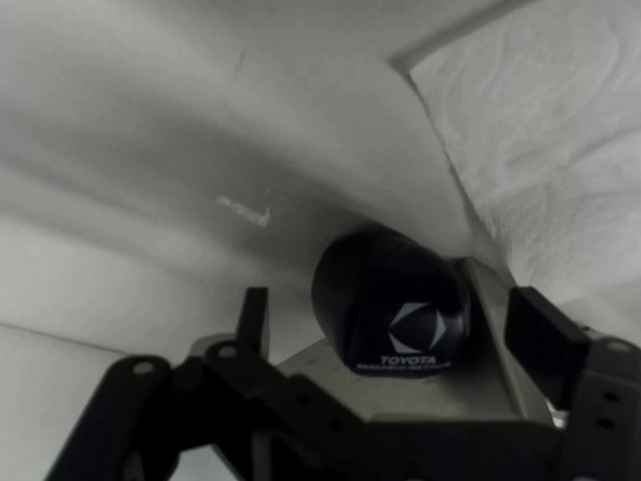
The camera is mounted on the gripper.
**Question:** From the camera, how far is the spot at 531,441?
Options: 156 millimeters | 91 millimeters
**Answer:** 91 millimeters

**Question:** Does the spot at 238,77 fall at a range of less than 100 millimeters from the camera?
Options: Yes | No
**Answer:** No

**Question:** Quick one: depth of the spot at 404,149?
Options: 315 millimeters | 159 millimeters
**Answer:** 159 millimeters

